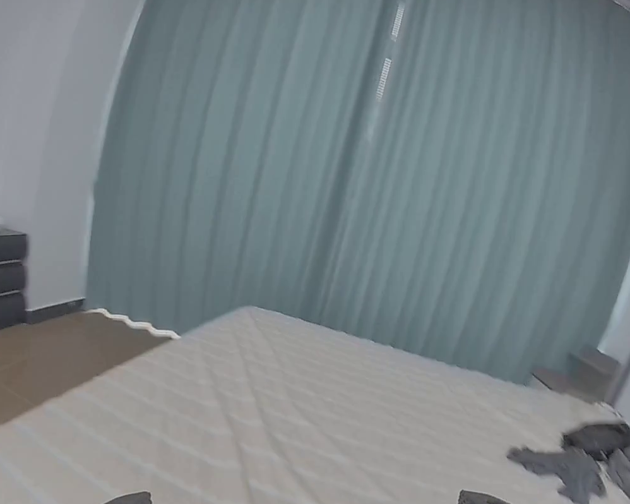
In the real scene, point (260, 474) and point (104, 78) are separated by 8 ft, point to point.
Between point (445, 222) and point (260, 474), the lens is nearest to point (260, 474).
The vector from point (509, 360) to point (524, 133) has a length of 4 ft.
